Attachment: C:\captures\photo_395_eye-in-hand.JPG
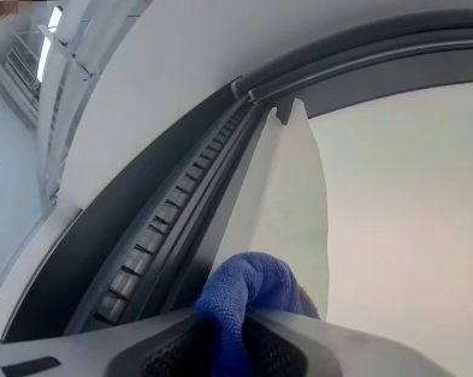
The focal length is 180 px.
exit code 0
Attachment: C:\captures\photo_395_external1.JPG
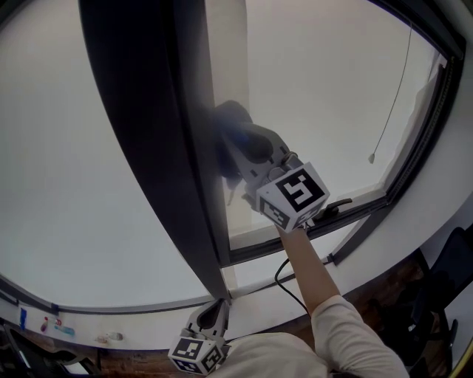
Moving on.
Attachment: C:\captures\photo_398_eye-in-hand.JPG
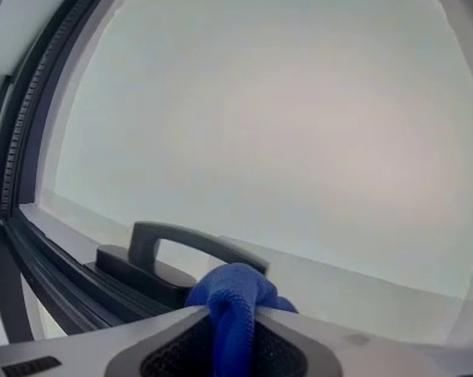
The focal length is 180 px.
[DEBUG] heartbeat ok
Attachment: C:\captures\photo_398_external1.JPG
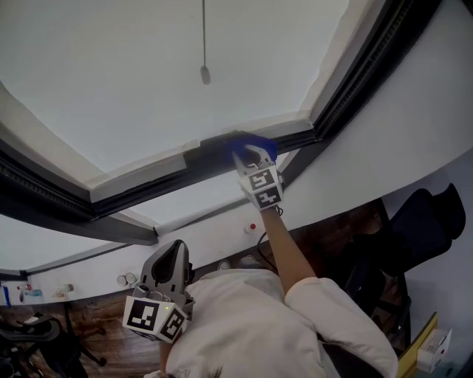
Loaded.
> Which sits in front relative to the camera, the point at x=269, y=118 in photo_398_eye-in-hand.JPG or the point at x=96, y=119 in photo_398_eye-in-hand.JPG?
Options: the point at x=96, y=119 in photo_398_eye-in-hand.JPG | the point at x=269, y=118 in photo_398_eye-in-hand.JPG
the point at x=269, y=118 in photo_398_eye-in-hand.JPG
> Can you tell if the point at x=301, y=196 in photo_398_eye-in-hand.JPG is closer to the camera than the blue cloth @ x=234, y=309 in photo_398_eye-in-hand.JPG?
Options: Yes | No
No
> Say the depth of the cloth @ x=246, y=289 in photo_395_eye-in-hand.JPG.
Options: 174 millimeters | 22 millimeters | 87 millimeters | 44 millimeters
87 millimeters
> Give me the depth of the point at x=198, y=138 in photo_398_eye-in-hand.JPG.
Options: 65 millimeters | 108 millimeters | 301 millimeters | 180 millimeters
180 millimeters
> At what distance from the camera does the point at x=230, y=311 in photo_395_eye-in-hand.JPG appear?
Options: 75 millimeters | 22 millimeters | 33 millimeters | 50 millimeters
75 millimeters
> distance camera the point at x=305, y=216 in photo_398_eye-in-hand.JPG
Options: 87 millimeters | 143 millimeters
143 millimeters
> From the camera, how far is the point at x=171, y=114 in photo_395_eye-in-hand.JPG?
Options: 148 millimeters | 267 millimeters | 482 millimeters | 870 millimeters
482 millimeters
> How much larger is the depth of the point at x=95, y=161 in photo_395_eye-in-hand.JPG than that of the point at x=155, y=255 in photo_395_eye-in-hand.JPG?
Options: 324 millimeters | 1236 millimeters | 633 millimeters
633 millimeters
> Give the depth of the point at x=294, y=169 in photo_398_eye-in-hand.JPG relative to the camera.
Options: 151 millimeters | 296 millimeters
151 millimeters
